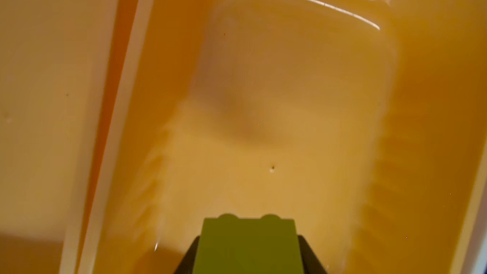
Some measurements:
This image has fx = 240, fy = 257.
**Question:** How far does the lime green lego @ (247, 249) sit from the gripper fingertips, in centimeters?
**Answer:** 2.5 cm

